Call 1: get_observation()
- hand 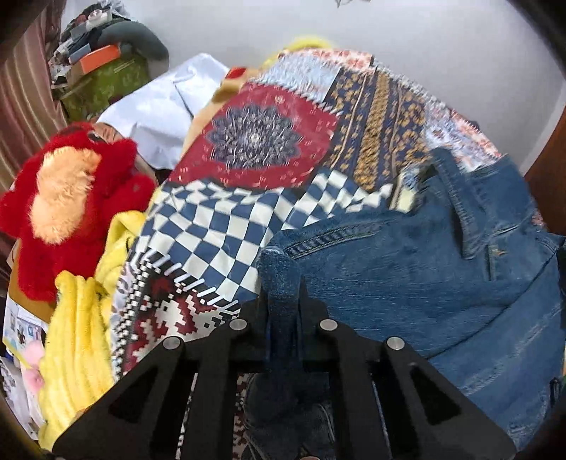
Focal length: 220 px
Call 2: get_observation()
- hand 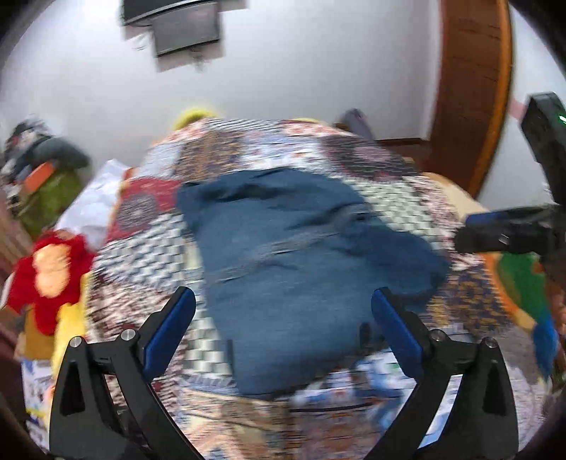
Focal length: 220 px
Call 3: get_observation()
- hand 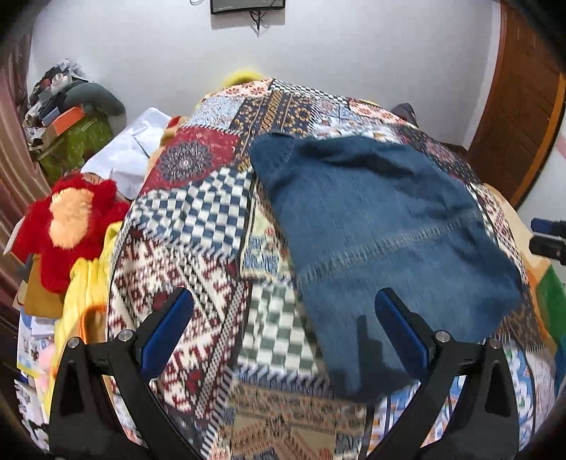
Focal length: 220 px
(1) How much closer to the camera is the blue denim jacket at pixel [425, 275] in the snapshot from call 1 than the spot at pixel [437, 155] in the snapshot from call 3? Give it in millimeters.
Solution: 264
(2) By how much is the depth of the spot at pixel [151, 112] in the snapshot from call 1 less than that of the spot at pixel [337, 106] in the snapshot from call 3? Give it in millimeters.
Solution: 156
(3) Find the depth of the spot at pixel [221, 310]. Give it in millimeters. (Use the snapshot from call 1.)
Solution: 138
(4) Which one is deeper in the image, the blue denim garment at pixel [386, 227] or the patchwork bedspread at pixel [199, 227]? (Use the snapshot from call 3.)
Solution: patchwork bedspread
